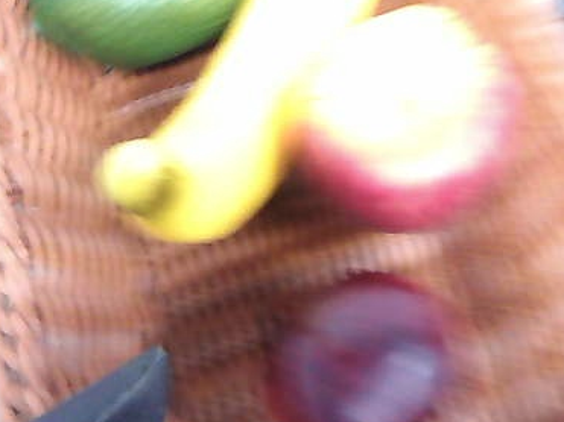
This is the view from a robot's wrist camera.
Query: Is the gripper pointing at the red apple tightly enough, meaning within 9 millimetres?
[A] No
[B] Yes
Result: [A] No
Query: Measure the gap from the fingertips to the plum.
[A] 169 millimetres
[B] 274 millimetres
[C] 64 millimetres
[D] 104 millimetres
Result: [C] 64 millimetres
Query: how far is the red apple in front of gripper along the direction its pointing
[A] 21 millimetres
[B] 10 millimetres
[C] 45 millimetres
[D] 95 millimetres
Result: [D] 95 millimetres
